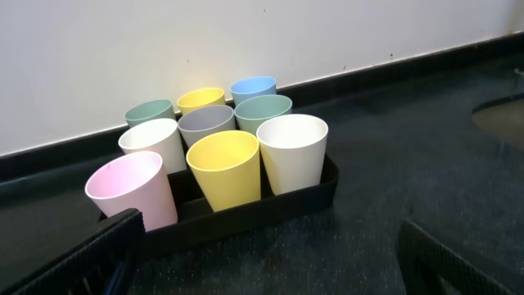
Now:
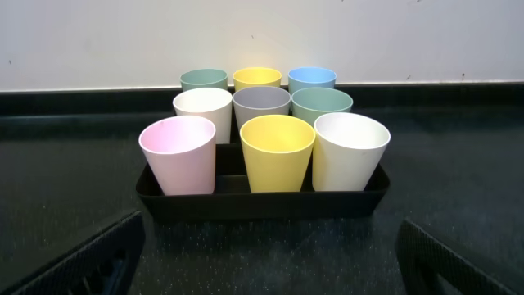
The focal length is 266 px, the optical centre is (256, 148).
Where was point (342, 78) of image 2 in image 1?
[285, 81]
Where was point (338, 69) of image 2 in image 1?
[278, 73]
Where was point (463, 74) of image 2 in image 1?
[391, 55]
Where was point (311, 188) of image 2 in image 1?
[271, 194]
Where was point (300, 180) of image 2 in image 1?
[257, 189]
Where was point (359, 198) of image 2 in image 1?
[314, 193]
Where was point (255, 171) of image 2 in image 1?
[209, 192]
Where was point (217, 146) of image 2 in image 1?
[169, 175]
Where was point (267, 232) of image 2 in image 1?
[236, 248]
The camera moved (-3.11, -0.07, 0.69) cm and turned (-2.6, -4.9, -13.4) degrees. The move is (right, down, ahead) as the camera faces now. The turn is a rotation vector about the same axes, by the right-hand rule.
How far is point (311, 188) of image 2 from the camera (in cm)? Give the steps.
In image 1: (271, 194)
Lens distortion: small
Without the rotation = (271, 194) rotated by (2.6, 4.9, 13.4) degrees = (284, 187)
Disparity in x = 284 − 311 = -27 px
Pixels from centre = 284 − 256 = 28 px
Depth = (focal length × move right − pixels from centre × move ahead) ÷ disparity = (266 × (-3.11) − 28 × 0.69) ÷ (-27) = (-827.26 − 19.32) ÷ (-27) = -846.58 ÷ (-27) = 31.4 cm
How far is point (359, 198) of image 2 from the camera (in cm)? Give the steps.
In image 1: (314, 193)
Lens distortion: small
Without the rotation = (314, 193) rotated by (2.6, 4.9, 13.4) degrees = (327, 197)
Disparity in x = 327 − 359 = -32 px
Pixels from centre = 327 − 256 = 71 px
Depth = (focal length × move right − pixels from centre × move ahead) ÷ disparity = (266 × (-3.11) − 71 × 0.69) ÷ (-32) = (-827.26 − 48.99) ÷ (-32) = -876.25 ÷ (-32) = 27.4 cm
